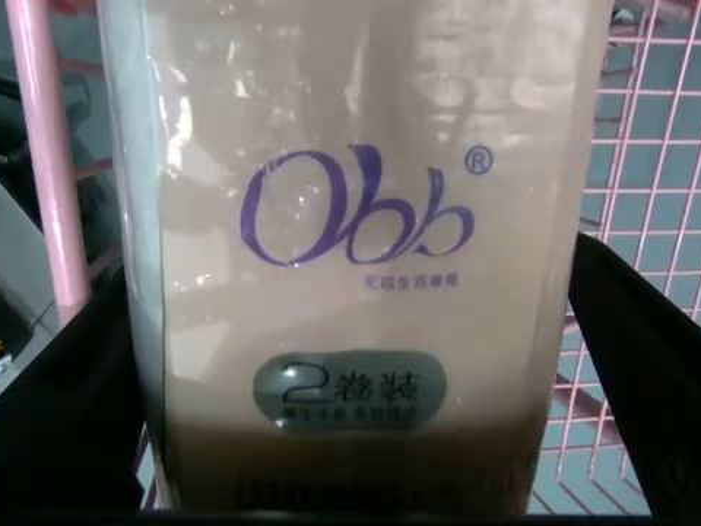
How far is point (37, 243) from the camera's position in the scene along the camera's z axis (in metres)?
0.570

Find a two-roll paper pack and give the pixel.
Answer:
(357,292)

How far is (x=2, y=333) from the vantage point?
0.607 metres

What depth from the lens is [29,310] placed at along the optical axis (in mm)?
593

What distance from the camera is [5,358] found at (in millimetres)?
690

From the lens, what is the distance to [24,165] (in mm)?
580
